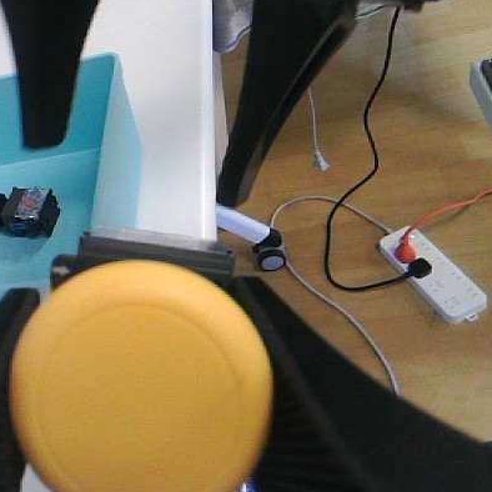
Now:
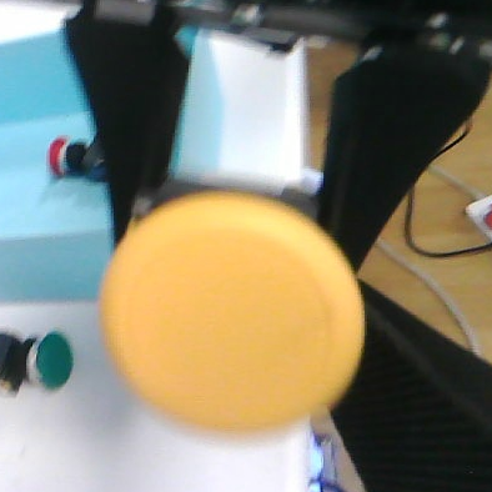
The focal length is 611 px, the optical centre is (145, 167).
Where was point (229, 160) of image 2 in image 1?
[147, 212]
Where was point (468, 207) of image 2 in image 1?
[380, 242]
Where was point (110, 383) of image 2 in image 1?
hidden
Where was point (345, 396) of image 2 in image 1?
on the gripper
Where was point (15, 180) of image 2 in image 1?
out of view
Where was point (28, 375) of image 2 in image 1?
out of view
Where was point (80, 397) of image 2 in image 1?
out of view
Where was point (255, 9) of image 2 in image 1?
moved
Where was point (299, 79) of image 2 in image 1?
[212, 131]
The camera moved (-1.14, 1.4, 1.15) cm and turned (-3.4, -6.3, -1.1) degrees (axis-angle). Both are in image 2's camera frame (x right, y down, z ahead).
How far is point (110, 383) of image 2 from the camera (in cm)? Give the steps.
In image 1: hidden, so can't triangulate
Depth ~ 41.6 cm
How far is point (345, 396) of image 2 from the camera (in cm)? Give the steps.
In image 1: it moves with the camera, so can't triangulate
Depth ~ 9.9 cm
